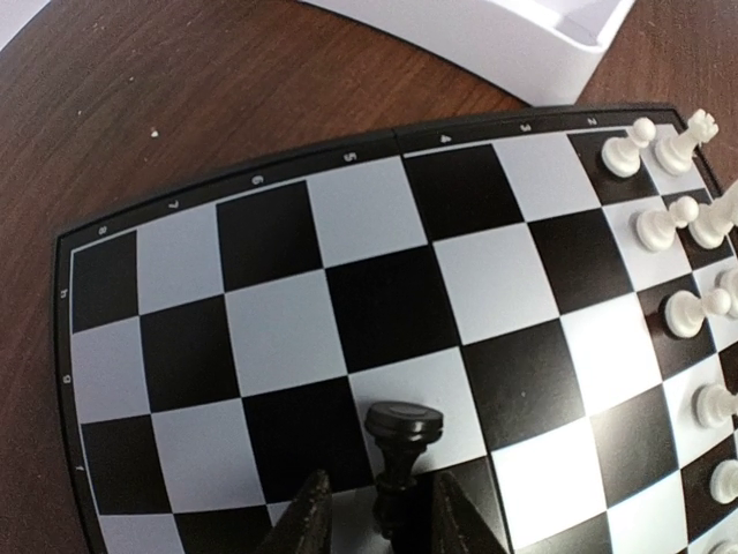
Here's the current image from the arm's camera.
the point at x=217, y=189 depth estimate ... 12.1 centimeters.
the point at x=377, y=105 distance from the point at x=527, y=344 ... 11.0 centimeters.
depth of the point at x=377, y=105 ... 14.9 centimeters.
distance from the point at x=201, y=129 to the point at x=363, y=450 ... 14.3 centimeters.
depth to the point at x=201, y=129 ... 14.8 centimeters.
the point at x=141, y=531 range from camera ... 9.0 centimeters.
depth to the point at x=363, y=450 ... 9.9 centimeters.
